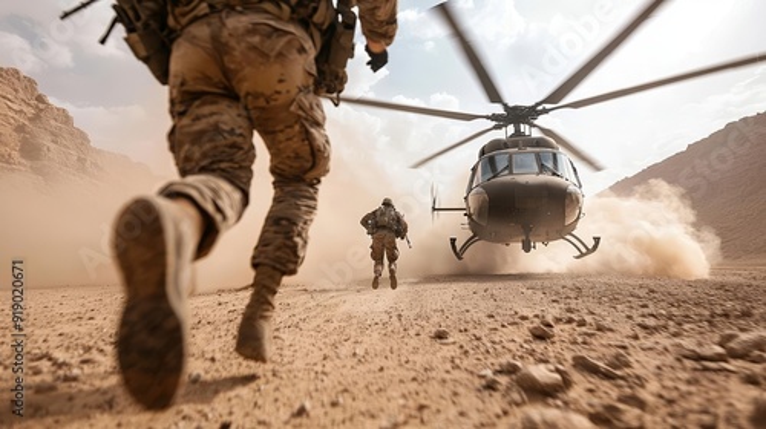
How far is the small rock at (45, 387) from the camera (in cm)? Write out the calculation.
Edge pixels: (33, 389), (56, 385)
Real span ≈ 7.7 cm
Apparent span = √((56 − 33)² + (389 − 385)²) = 23 px
Focal length ≈ 370 px
Distance from the camera = focal length × real span ÷ apparent span = 370 × 7.7 ÷ 23 = 123.9 cm
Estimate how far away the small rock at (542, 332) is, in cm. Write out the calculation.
Edge pixels: (529, 332), (553, 332)
Real span ≈ 10.4 cm
Apparent span = 553 − 529 = 24 px
Distance from the camera = focal length × real span ÷ apparent span = 370 × 10.4 ÷ 24 = 160.3 cm
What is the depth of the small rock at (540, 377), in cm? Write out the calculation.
Edge pixels: (515, 377), (565, 381)
Real span ≈ 14.6 cm
Apparent span = √((565 − 515)² + (381 − 377)²) = 50 px
Distance from the camera = focal length × real span ÷ apparent span = 370 × 14.6 ÷ 50 = 108.0 cm
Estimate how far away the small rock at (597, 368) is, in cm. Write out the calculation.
Edge pixels: (572, 356), (622, 377)
Real span ≈ 17.4 cm
Apparent span = √((622 − 572)² + (377 − 356)²) = 54 px
Distance from the camera = focal length × real span ÷ apparent span = 370 × 17.4 ÷ 54 = 119.2 cm
